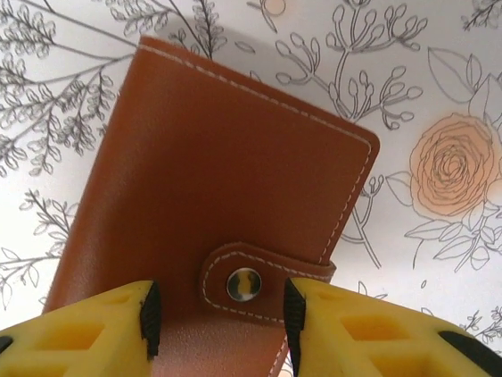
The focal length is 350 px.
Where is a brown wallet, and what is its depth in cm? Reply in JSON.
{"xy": [221, 176], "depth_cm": 9.2}
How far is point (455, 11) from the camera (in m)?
0.118
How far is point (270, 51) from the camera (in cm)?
10.9
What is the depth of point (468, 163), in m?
0.130
